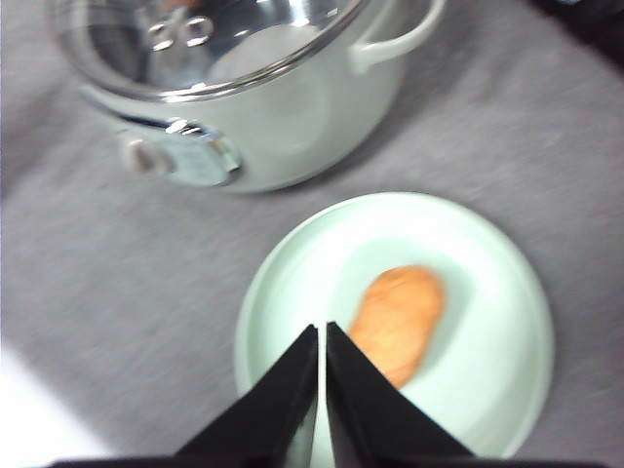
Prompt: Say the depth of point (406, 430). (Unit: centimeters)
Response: I'd say 7.4 cm.

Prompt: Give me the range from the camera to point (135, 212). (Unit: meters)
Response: Looks like 0.395 m.

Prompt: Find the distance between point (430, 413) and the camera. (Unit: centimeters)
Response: About 29.1 cm.

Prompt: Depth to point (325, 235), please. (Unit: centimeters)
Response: Looks like 33.8 cm.

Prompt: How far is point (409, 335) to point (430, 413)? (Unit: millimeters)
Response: approx 65 mm

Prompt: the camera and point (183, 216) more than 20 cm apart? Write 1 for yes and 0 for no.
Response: 1

